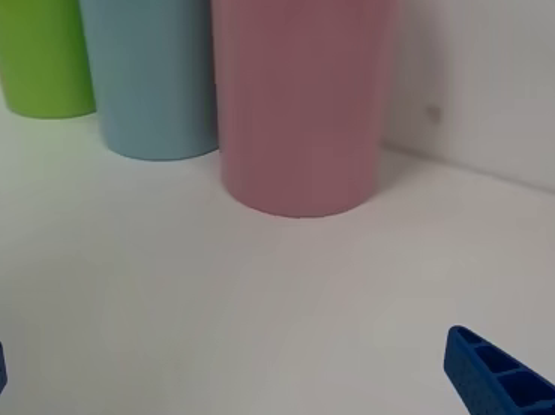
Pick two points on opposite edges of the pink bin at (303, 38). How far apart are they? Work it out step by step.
True span ~ 14.2 cm
Opposite edges: (216, 68), (389, 68)
Apparent span = 389 - 216 = 173 px
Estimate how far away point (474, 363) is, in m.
0.12
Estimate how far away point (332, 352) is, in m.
0.39
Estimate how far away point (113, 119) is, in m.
0.60
